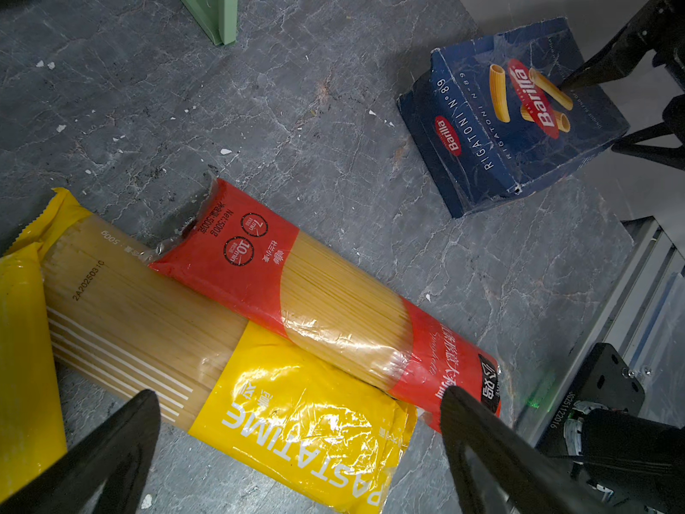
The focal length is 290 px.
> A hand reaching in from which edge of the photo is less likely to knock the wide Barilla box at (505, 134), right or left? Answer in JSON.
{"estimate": "left"}
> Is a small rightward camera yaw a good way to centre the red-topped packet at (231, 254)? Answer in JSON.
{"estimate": "no"}
